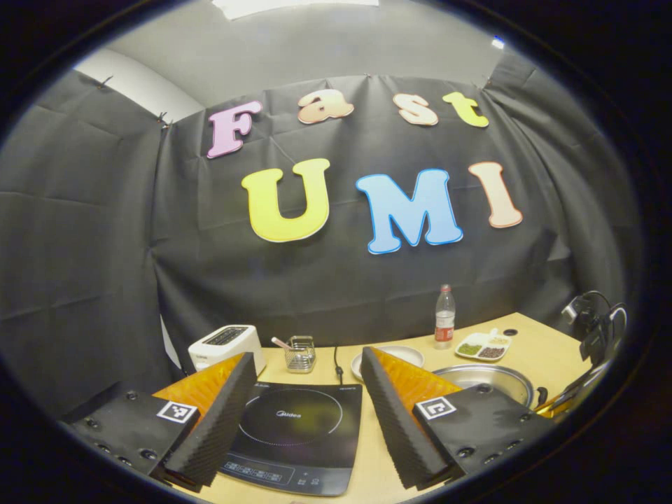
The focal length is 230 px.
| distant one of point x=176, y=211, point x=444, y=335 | Point x=176, y=211. |
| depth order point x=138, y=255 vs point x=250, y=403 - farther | Point x=138, y=255. |
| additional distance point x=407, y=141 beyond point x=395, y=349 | 14.1 cm. |
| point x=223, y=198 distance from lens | 82.4 cm. |
